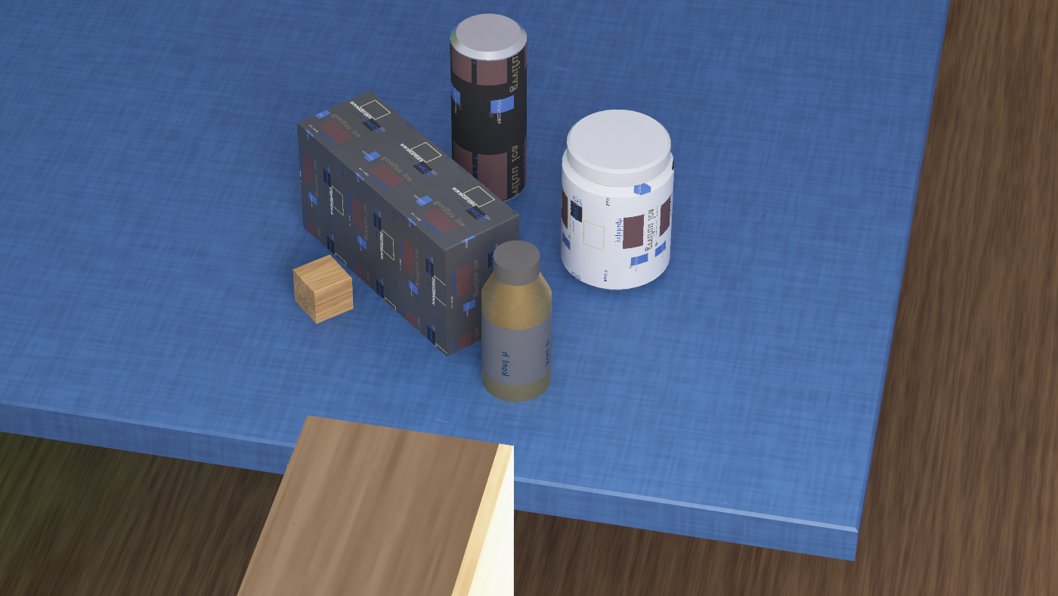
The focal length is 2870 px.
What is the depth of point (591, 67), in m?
2.173
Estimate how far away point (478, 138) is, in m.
2.005
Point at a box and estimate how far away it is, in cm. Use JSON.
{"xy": [402, 216], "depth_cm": 189.4}
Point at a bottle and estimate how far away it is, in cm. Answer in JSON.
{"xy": [516, 324], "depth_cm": 184.8}
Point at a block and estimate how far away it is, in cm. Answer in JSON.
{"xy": [323, 289], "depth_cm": 193.4}
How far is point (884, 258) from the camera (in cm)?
200.5
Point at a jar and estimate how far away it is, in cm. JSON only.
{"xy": [617, 200], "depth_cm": 191.8}
